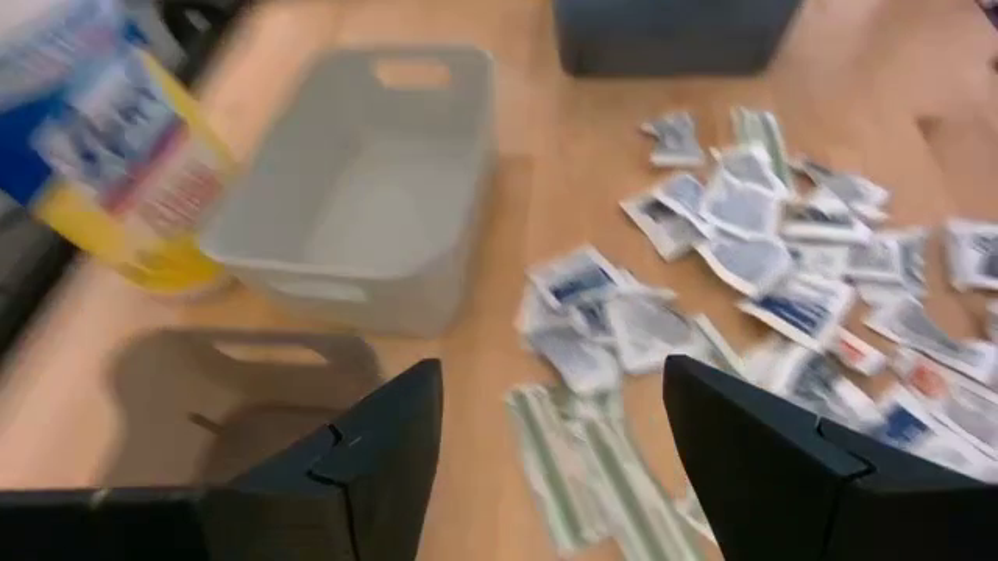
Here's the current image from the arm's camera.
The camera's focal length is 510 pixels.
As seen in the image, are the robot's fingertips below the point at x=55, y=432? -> No.
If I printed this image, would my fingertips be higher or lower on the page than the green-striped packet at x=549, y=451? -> In the image, the fingertips appear higher than the green-striped packet at x=549, y=451.
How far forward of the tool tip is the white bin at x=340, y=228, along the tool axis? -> About 268 mm, forward only.
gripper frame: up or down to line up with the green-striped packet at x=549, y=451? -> Shift down.
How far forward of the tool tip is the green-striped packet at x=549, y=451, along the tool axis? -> About 127 mm, forward only.
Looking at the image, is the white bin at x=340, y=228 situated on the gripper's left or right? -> Left, judging by the image.
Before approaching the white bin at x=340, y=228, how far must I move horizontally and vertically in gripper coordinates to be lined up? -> Move the gripper 131 mm to the left and 32 mm down.
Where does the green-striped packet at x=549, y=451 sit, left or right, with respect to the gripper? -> right
